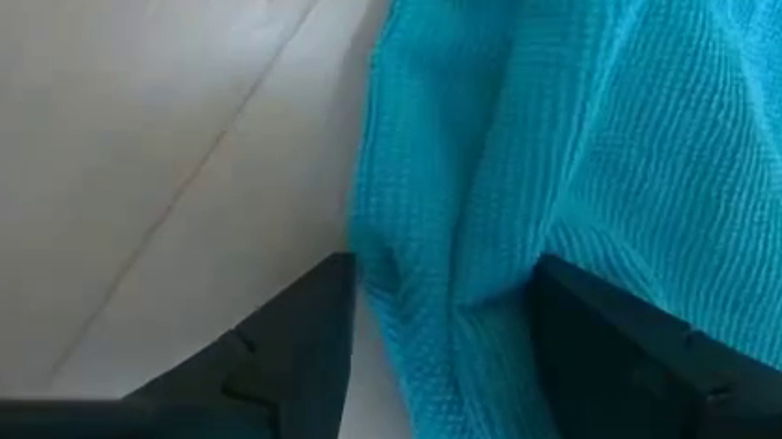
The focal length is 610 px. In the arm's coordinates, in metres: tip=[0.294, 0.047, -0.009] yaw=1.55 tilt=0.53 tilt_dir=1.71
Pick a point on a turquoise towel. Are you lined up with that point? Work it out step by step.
Turquoise towel: at (635, 84)
Spot straight below the gripper: (441, 274)
Error right in the picture ≈ 0.036 m
Error up in the picture ≈ 0.033 m
Picture right, in the arm's axes = (cos(yaw), sin(yaw)) = (cos(1.55), sin(1.55)) = (0.021, 1.000)
Picture up, in the arm's axes = (-sin(yaw), cos(yaw)) = (-1.000, 0.021)
Move = error right × picture right + error up × picture up = 0.036 × (0.021, 1.000) + 0.033 × (-1.000, 0.021) = (-0.032, 0.037) m
Target = tip + move = (0.294, 0.047) + (-0.032, 0.037) = (0.262, 0.084) m
Length of the move = √((-0.032)² + 0.037²) = 0.049 m
Lined up (within 0.02 m)? 0.049 ≥ 0.02, so no
